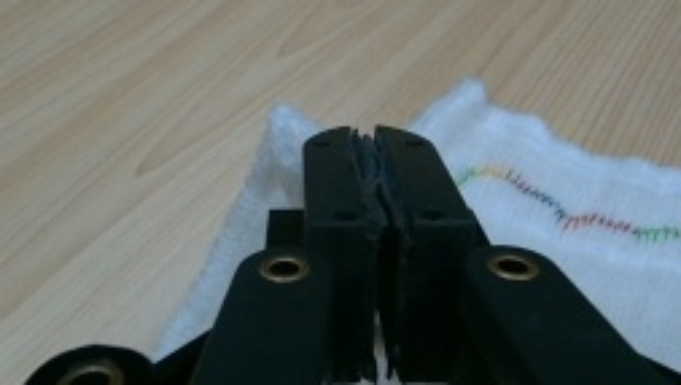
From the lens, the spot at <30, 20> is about 251 mm away.
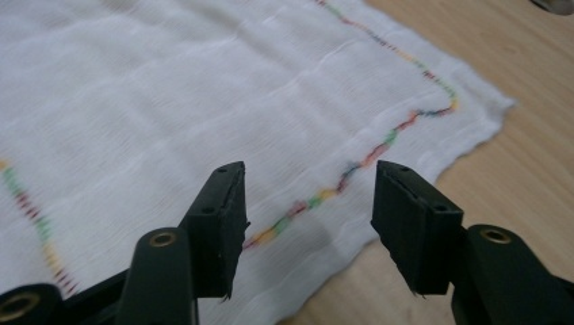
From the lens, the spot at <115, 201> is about 127 mm away.
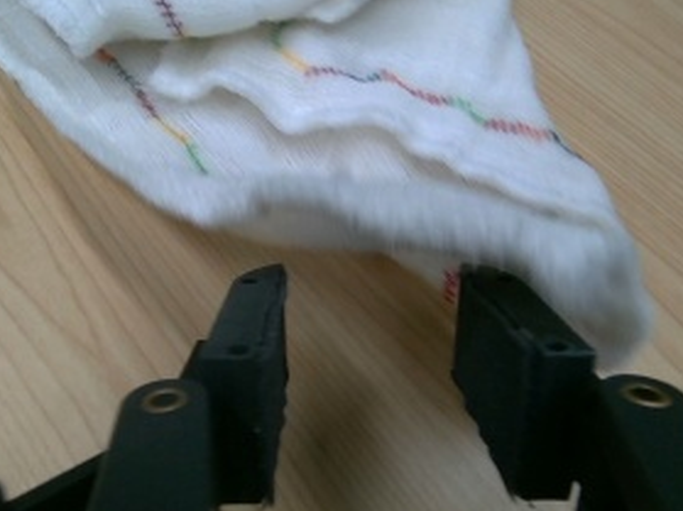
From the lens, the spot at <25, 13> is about 162 mm away.
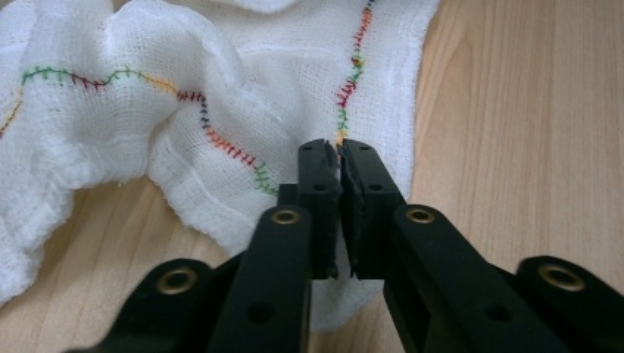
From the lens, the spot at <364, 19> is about 141 mm away.
